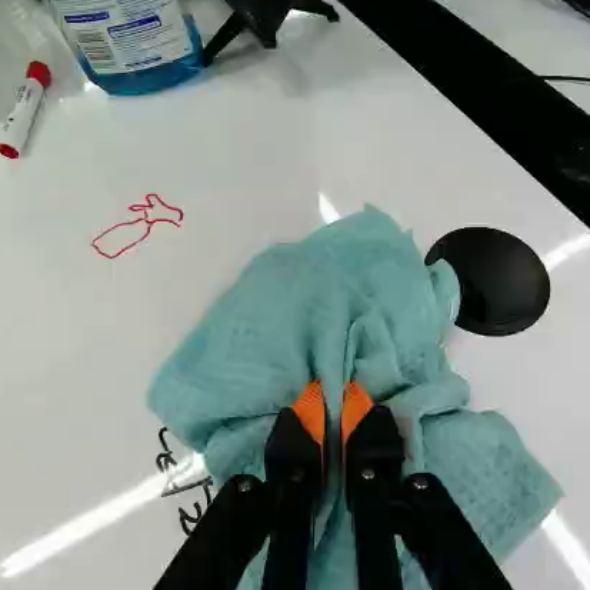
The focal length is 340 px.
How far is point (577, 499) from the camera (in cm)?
19.4
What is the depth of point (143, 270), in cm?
25.5
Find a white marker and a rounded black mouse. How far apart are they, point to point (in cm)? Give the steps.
White marker: at (17, 125), depth ≈ 29.8 cm
Rounded black mouse: at (503, 279), depth ≈ 24.5 cm
Gap across the image ≈ 43.3 cm
Depth gap = 29.8 - 24.5 = 5.3 cm
Distance = sqrt(gap across the image^2 + depth gap^2) = sqrt(43.3^2 + 5.3^2) = 43.6 cm
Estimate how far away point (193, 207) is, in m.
0.275
